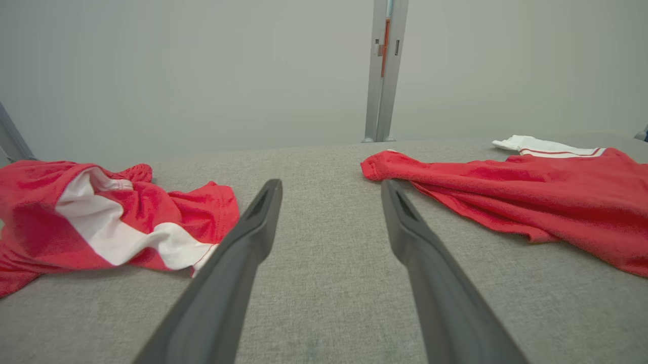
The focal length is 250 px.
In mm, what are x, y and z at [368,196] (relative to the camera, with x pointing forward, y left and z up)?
(278, -51, -25)

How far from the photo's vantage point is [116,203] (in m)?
0.23

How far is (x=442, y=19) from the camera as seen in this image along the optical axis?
58.4 centimetres

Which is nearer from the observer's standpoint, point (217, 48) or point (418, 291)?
point (418, 291)

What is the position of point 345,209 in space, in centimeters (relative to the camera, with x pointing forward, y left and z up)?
(26.3, -2.3, -3.7)

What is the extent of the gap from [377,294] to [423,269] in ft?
0.43

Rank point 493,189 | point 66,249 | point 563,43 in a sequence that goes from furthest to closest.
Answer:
1. point 563,43
2. point 493,189
3. point 66,249

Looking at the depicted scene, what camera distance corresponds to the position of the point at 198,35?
21.91 inches

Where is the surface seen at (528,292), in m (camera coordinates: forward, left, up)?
(0.182, -0.156, -0.090)

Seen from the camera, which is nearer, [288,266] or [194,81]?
[288,266]

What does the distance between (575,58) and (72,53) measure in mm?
1299

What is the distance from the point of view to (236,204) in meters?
0.26

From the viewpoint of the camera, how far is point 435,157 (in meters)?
0.36

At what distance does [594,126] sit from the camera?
30.77 inches

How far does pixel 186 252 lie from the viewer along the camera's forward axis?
0.19 meters

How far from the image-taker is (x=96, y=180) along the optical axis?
0.713ft

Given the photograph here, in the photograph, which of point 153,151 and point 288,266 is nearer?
point 288,266

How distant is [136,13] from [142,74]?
5.16 inches

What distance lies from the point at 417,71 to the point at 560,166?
430 millimetres

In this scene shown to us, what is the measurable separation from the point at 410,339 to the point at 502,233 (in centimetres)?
14.1

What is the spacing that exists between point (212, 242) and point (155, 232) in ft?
0.15

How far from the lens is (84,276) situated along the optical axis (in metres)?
0.20

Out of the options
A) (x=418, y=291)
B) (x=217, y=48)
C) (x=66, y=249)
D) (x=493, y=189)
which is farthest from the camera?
(x=217, y=48)
